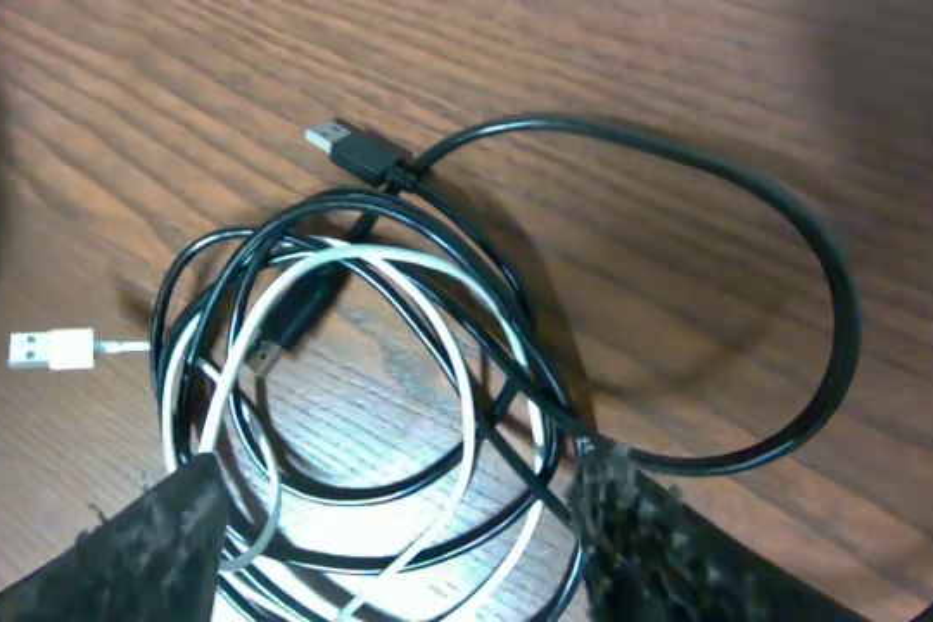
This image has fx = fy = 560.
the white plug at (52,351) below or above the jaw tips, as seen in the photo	above
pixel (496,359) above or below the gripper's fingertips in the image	above
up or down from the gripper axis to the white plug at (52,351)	down
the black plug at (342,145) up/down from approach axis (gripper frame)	up by 43 millimeters
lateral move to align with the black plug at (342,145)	left by 15 millimeters
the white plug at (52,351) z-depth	220 millimeters
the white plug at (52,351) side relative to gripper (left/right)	left
